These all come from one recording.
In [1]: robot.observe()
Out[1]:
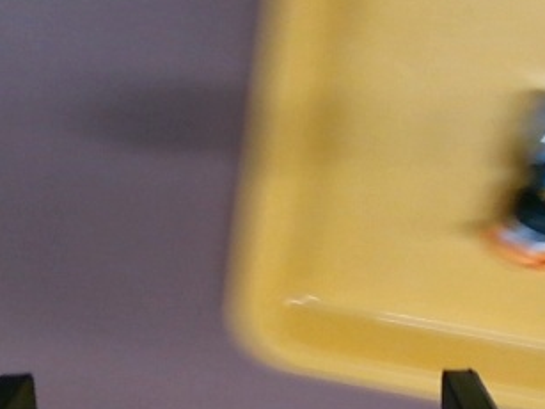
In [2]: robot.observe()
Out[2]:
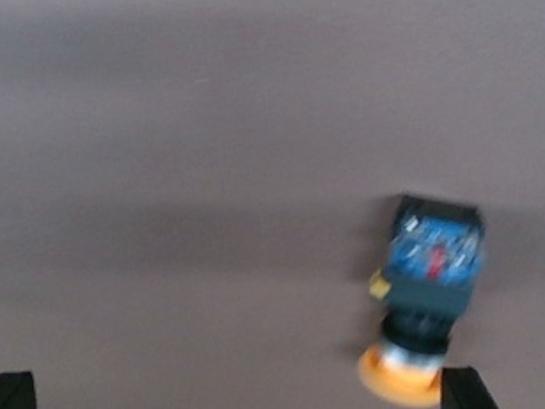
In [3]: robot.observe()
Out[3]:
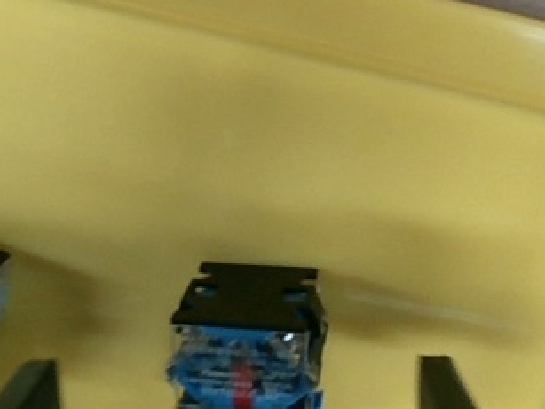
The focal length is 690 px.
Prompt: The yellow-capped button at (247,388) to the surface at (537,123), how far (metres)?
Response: Roughly 0.092m.

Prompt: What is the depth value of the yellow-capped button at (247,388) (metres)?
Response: Roughly 0.167m.

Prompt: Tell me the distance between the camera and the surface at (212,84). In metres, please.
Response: Roughly 0.169m.

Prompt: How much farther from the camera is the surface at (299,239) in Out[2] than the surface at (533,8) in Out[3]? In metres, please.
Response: 0.159m.

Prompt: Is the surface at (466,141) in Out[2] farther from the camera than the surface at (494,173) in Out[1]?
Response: No.

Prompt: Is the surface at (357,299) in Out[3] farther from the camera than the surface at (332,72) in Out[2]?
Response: No.

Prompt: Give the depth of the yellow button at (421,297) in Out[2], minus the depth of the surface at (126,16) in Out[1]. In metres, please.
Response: -0.057m.

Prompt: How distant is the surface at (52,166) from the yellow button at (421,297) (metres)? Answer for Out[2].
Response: Roughly 0.173m.

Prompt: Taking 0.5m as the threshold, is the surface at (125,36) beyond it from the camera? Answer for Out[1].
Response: No.

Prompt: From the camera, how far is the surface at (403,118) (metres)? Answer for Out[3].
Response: Roughly 0.164m.

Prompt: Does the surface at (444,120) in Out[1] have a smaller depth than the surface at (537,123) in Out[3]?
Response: No.

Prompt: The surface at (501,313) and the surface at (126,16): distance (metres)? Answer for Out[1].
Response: Roughly 0.253m.

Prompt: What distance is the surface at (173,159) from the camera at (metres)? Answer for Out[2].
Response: Roughly 0.305m.

